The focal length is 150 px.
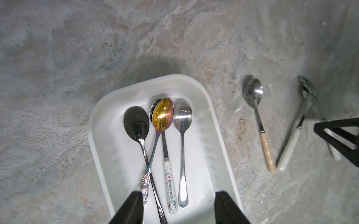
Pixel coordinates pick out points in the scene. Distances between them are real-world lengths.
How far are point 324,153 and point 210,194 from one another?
0.251 metres

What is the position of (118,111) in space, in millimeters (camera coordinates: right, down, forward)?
(-98, 0, 243)

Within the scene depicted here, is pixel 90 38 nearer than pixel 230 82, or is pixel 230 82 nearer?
pixel 90 38

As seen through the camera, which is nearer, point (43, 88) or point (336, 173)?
point (43, 88)

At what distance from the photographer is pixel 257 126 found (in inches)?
11.59

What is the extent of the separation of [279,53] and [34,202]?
492mm

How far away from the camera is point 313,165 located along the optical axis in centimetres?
30.5

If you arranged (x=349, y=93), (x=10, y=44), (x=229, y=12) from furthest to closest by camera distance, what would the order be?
1. (x=349, y=93)
2. (x=229, y=12)
3. (x=10, y=44)

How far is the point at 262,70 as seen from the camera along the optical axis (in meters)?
0.304

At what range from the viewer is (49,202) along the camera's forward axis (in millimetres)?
228

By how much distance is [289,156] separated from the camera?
11.54 inches

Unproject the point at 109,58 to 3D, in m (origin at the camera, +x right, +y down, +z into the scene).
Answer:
(-0.117, -0.084, 0.254)

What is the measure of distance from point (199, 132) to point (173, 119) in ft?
0.172

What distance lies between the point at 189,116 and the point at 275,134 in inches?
7.09

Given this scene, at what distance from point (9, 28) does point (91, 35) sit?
11.7cm

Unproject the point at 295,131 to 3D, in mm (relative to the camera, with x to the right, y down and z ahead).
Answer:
(230, 36, 301)

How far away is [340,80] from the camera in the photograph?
33.1 cm

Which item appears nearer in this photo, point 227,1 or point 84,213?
point 84,213

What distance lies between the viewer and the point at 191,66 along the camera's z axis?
0.915ft

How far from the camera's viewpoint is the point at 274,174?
28.9 centimetres

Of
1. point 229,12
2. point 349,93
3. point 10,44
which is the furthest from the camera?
point 349,93

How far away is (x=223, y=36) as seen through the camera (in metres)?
0.294

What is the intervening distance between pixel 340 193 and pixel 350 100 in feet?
0.606
